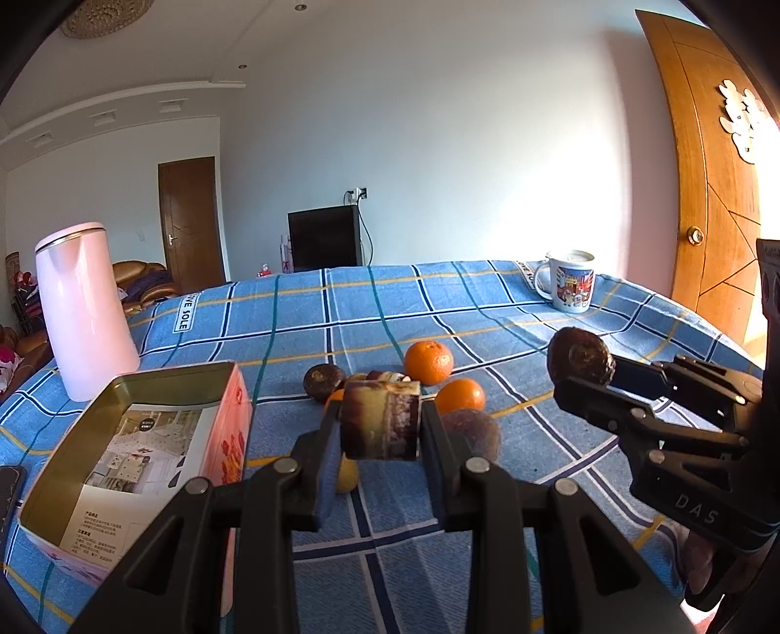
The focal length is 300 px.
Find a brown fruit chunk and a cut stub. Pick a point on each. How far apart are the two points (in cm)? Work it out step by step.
Brown fruit chunk: pixel (578, 353), depth ≈ 13.1 cm
Cut stub: pixel (380, 412), depth ≈ 10.4 cm
Offset across the image ≈ 10.5 cm
Depth offset = 13.1 - 10.4 = 2.7 cm
Distance = sqrt(offset across the image^2 + depth offset^2) = sqrt(10.5^2 + 2.7^2) = 10.8 cm
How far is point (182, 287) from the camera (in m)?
3.532
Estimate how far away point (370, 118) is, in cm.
146.3
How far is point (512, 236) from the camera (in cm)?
119.5
